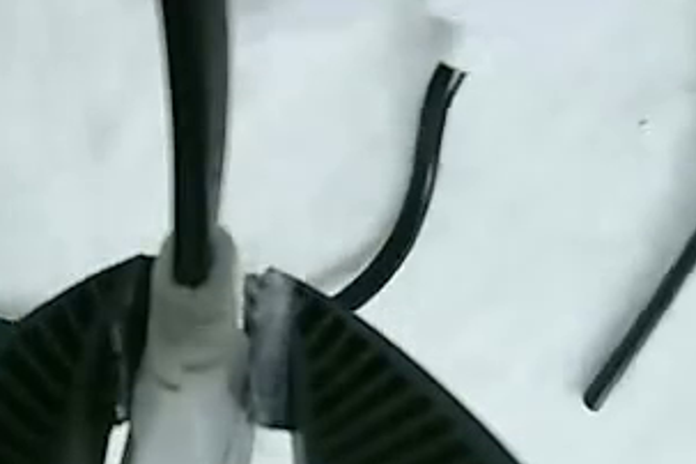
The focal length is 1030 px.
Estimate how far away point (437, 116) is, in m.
0.185
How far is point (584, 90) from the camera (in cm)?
18.5
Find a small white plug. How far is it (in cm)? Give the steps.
Location: (189, 451)
Opposite edges: (135, 381), (248, 401)
Apparent size = √((248 - 135)² + (401 - 381)²) = 115 px
Physical size ≈ 1.3 cm
Depth = focal length · physical size / apparent size = 1030 · 1.3 / 115 = 11.6 cm
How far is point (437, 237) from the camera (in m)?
0.199
